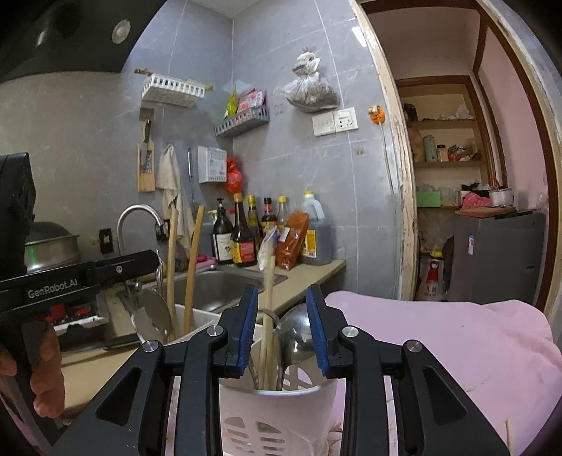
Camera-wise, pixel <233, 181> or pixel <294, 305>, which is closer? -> pixel <294, 305>
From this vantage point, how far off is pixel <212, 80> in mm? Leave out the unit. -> 868
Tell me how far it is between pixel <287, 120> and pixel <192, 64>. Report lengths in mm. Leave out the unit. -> 591
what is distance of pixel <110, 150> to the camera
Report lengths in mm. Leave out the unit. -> 545
